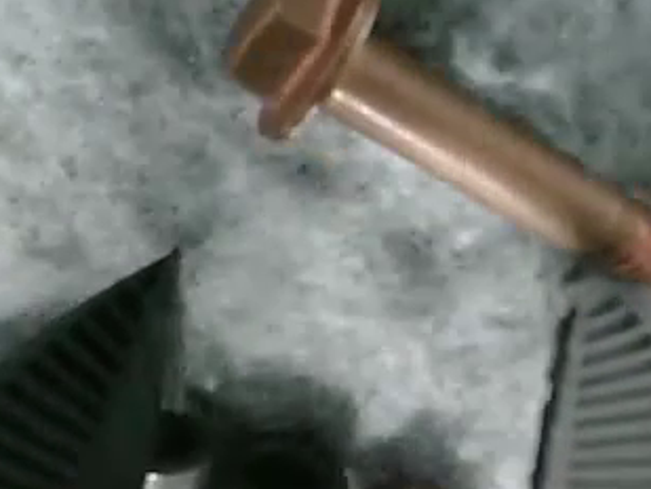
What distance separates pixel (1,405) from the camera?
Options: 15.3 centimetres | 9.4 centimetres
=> 9.4 centimetres
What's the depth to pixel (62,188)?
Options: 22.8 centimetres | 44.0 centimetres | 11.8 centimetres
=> 11.8 centimetres
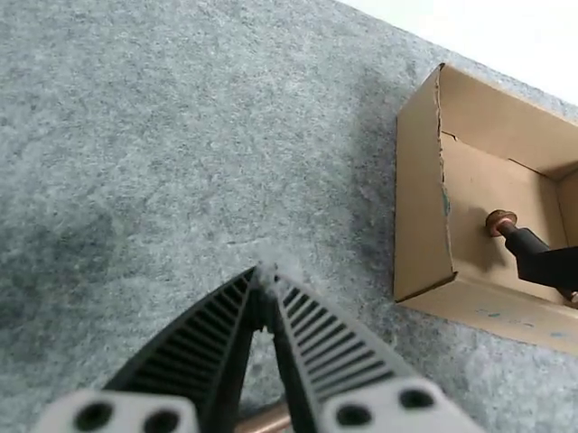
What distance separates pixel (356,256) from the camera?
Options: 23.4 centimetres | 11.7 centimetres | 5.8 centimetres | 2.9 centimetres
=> 23.4 centimetres
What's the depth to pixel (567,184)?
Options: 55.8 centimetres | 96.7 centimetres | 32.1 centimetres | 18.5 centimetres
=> 32.1 centimetres
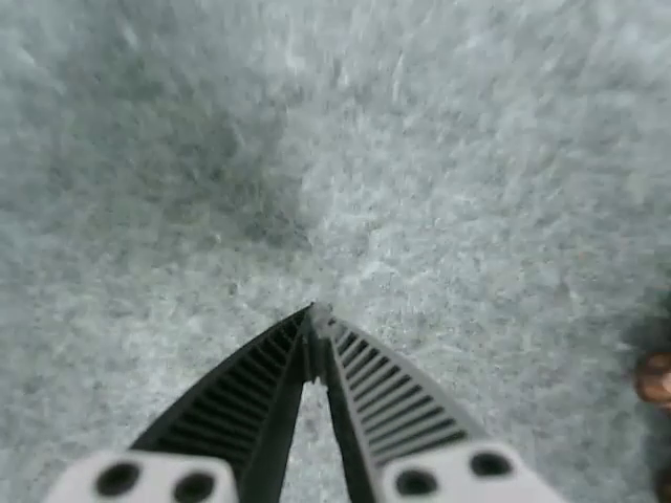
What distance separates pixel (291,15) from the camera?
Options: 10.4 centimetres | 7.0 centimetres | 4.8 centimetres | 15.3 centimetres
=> 15.3 centimetres
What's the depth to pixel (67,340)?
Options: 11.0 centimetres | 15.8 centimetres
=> 15.8 centimetres
